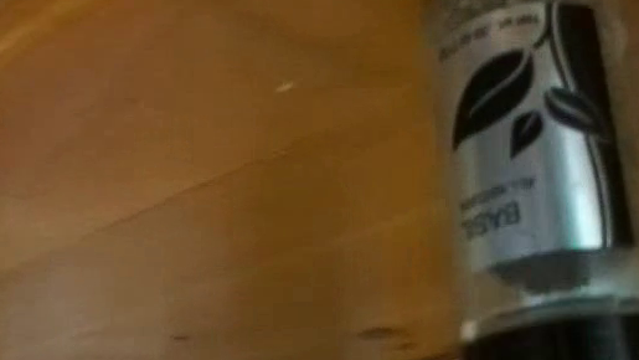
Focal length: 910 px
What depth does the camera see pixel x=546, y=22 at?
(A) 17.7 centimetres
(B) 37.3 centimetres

A

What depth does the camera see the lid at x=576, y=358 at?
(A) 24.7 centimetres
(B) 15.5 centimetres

B

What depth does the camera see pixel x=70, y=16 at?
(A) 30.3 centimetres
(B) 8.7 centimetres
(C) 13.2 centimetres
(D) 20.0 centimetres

D

